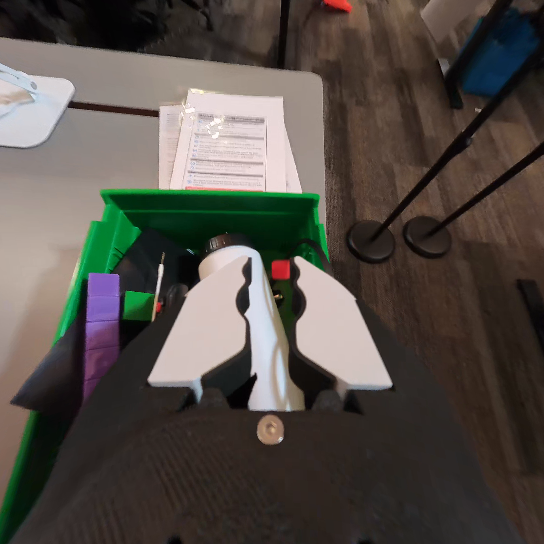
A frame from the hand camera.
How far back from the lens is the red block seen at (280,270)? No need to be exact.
Approximately 9 inches
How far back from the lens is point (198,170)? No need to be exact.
Approximately 14 inches
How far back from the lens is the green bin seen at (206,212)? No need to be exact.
Approximately 10 inches
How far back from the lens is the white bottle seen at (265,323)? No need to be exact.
Approximately 8 inches
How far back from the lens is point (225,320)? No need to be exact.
Approximately 3 inches
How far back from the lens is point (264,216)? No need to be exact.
Approximately 10 inches
